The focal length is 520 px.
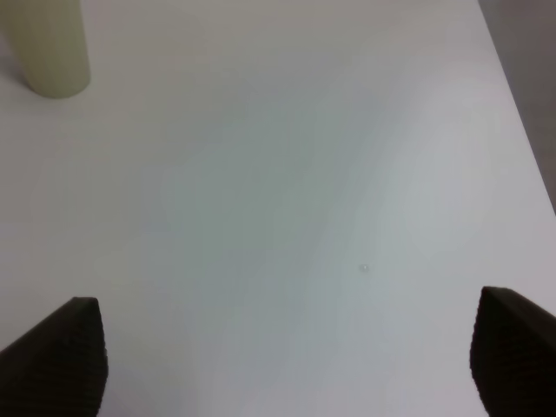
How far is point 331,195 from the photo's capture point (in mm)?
453

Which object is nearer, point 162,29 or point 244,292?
point 244,292

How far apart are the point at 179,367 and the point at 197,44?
13.53 inches

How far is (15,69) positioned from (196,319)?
1.005 ft

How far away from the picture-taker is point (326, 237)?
425 millimetres

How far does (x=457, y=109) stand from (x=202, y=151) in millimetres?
267

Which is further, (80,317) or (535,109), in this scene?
(535,109)

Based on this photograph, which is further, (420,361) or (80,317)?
(420,361)

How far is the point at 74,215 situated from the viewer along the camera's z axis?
41.1cm

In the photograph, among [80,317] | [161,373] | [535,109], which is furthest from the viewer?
[535,109]

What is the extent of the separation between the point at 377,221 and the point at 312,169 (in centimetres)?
7.5

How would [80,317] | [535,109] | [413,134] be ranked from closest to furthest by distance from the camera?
[80,317] → [413,134] → [535,109]

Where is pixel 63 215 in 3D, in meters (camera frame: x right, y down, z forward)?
(-0.165, 0.002, 0.410)

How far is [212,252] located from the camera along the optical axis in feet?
1.33

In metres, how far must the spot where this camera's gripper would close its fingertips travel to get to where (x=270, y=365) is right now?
0.25

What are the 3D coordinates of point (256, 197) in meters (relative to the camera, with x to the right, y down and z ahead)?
(-0.016, -0.012, 0.442)

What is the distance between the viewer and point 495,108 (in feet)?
1.79

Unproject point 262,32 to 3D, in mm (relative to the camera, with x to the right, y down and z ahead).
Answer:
(-14, -196, 577)

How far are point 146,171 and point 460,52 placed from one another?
15.10 inches

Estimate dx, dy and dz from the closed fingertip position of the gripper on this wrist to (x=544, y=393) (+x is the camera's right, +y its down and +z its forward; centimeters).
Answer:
(4.3, 0.2, -2.6)

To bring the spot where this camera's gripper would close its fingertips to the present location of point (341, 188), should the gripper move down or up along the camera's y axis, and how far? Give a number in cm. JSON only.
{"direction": "up", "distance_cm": 5.2}

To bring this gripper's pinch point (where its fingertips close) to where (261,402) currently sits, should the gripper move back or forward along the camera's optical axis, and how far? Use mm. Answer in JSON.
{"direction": "forward", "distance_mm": 222}

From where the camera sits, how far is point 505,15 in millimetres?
723

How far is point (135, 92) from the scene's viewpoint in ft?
1.63

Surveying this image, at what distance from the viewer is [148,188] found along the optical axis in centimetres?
43.4

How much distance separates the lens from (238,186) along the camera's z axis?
446mm

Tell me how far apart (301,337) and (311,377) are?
0.03 metres
